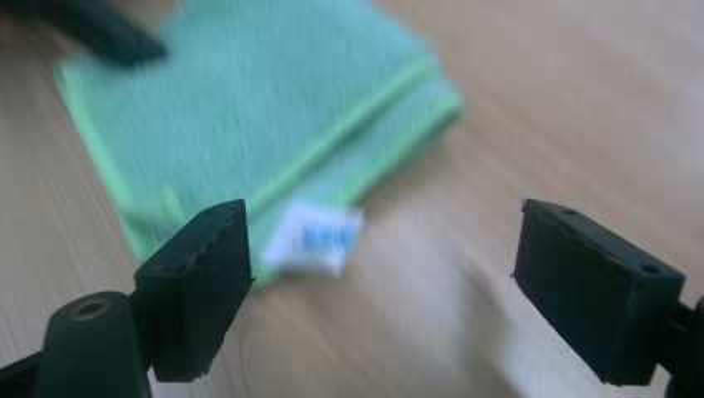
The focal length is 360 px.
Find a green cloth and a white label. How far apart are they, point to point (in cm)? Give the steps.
Green cloth: pixel (249, 108), depth ≈ 15.0 cm
White label: pixel (314, 237), depth ≈ 12.2 cm
Difference across the image ≈ 5.9 cm
Depth difference = 15.0 - 12.2 = 2.8 cm
Straight-line distance = √(difference across the image² + depth difference²) = √(5.9² + 2.8²) = 6.5 cm
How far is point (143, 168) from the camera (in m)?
0.143
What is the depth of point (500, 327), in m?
0.114
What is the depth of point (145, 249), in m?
0.118
